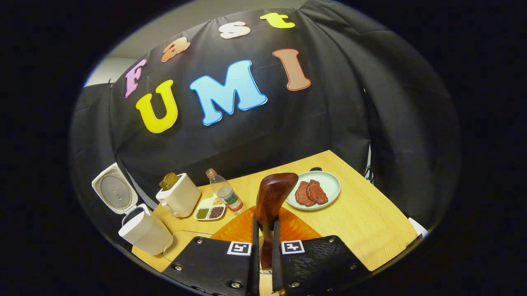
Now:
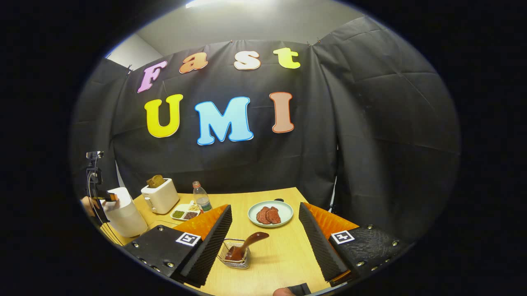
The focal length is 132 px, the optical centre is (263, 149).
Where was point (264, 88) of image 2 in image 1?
[264, 48]
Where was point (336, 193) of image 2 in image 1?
[373, 152]
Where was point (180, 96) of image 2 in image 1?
[170, 81]
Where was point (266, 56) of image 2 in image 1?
[253, 23]
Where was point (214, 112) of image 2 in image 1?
[213, 84]
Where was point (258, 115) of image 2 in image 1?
[266, 75]
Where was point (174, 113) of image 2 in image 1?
[169, 100]
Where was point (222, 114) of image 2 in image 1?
[223, 84]
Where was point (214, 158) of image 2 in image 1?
[227, 136]
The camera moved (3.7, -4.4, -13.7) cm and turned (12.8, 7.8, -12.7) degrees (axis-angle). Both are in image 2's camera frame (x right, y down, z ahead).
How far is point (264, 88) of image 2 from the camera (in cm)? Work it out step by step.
Match in image 1: (264, 48)
Lens distortion: too large to triangulate
Depth ≈ 81.3 cm
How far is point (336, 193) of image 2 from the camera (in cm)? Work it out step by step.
Match in image 1: (373, 152)
Lens distortion: too large to triangulate
Depth ≈ 74.2 cm
